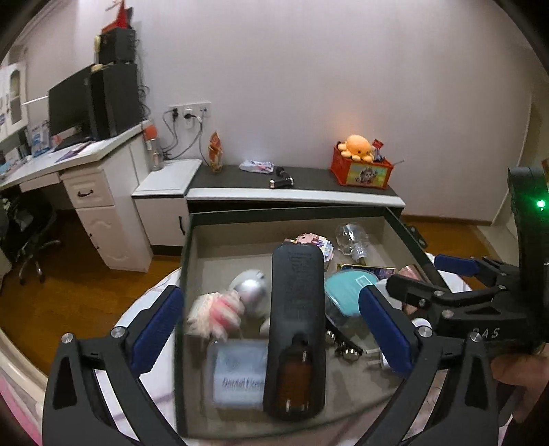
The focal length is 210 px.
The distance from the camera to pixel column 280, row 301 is 15 cm.
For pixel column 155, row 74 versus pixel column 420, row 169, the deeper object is pixel column 420, row 169.
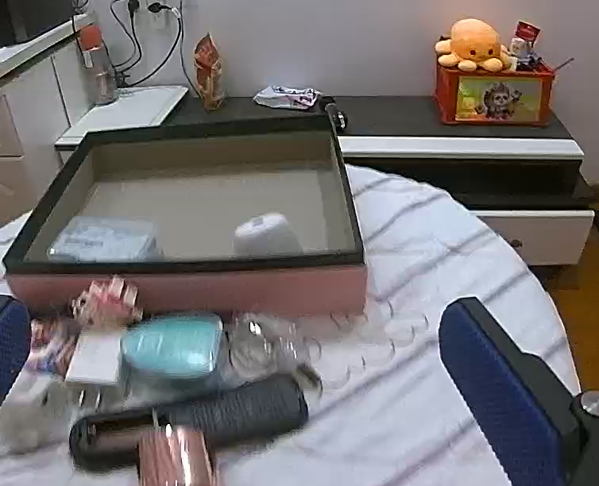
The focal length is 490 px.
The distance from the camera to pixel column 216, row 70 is 140 cm.
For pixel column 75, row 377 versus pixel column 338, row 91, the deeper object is pixel column 338, row 91.
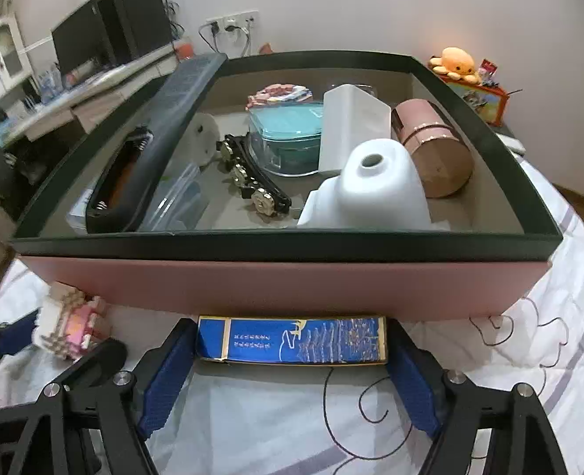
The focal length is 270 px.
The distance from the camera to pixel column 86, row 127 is 84 cm.
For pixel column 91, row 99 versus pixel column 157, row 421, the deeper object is pixel column 91, row 99.
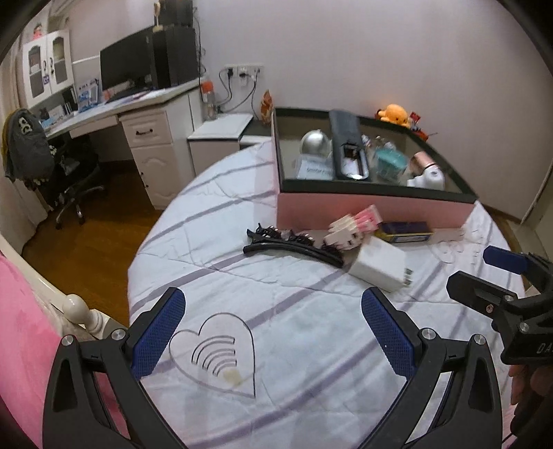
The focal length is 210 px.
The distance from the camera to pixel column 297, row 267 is 19 cm.
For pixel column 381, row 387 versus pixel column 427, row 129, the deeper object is pixel column 427, row 129.
